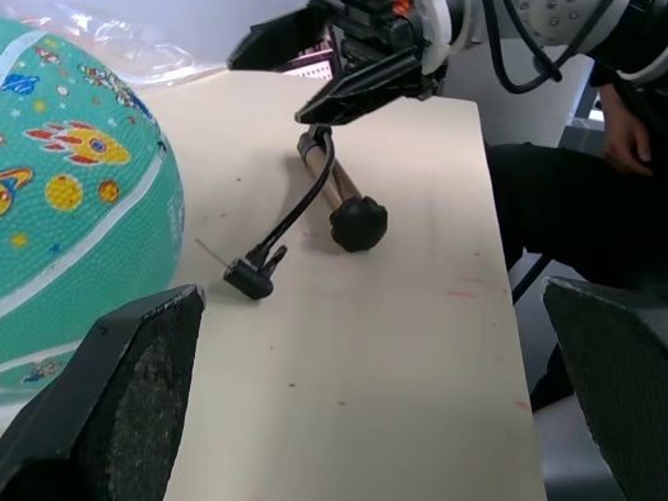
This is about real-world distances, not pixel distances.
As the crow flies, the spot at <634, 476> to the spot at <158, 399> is 0.072 meters.
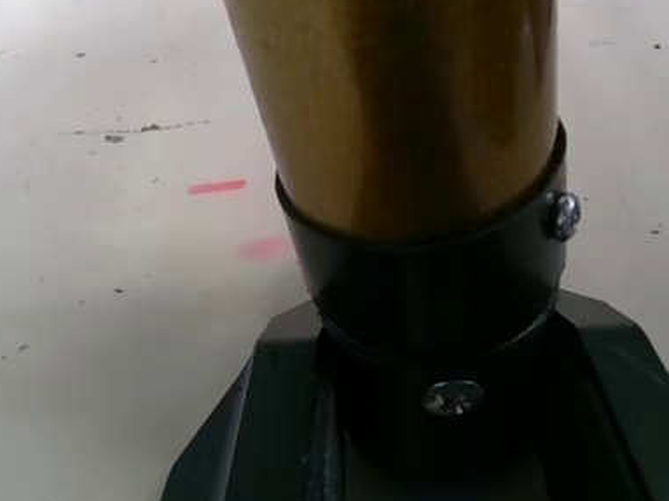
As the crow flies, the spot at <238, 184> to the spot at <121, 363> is 0.040 meters.
